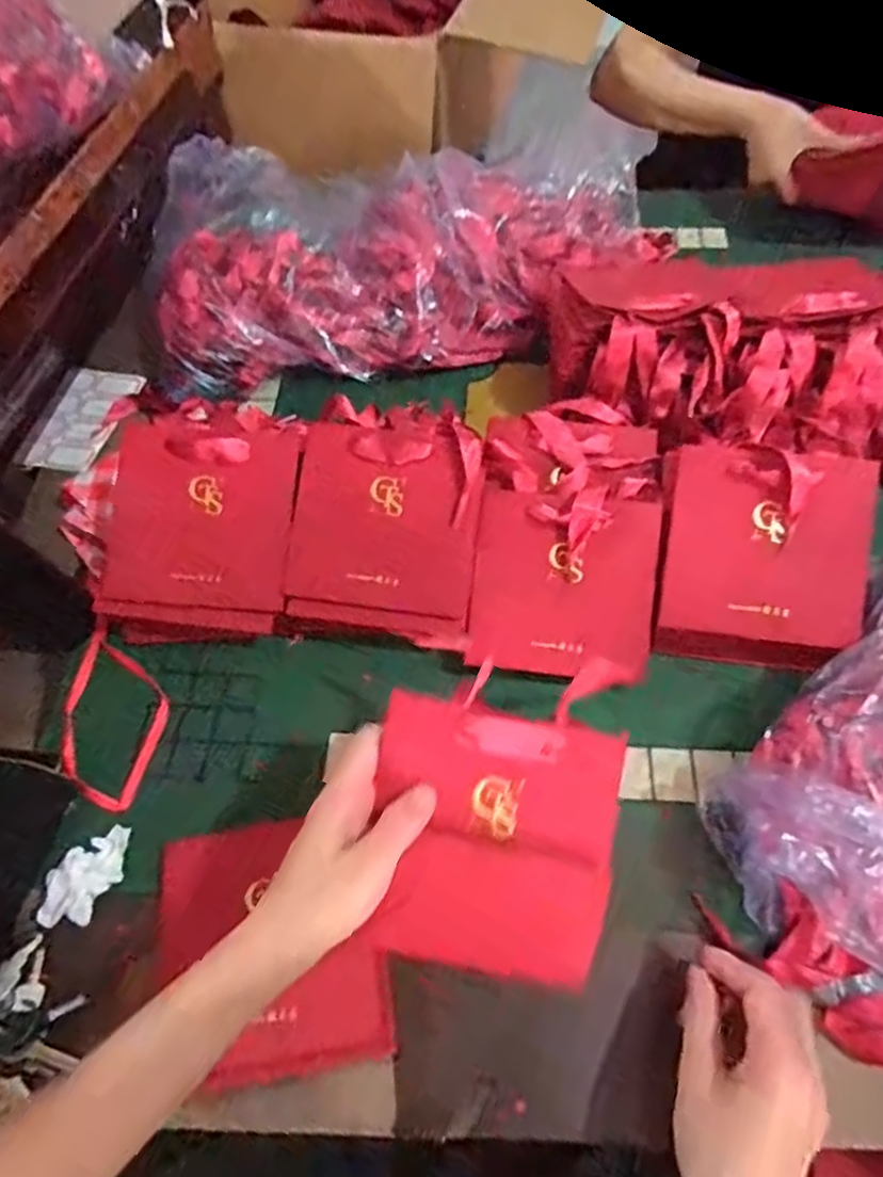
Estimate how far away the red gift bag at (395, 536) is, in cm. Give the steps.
Endpoints: (411, 407), (379, 634)
Physical size ≈ 18.5 cm
Size in pixels = sqrt((411 - 379)^2 + (634 - 407)^2) = 229 px
Focal length ≈ 670 px
Distance from the camera = focal length * physical size / size in pixels = 670 * 18.5 / 229 = 54.1 cm
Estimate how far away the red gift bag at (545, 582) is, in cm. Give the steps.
Endpoints: (474, 573), (655, 592)
Physical size ≈ 14.2 cm
Size in pixels = sqrt((655 - 474)^2 + (592 - 573)^2) = 182 px
Distance from the camera = focal length * physical size / size in pixels = 670 * 14.2 / 182 = 52.3 cm
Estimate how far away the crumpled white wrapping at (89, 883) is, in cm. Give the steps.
Endpoints: (124, 826), (44, 929)
Physical size ≈ 9.2 cm
Size in pixels = sqrt((124 - 44)^2 + (929 - 826)^2) = 130 px
Distance from the camera = focal length * physical size / size in pixels = 670 * 9.2 / 130 = 47.4 cm
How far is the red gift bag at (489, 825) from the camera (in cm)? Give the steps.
Endpoints: (487, 661), (487, 974)
Physical size ≈ 18.1 cm
Size in pixels = 974 - 661 = 313 px
Distance from the camera = focal length * physical size / size in pixels = 670 * 18.1 / 313 = 38.7 cm
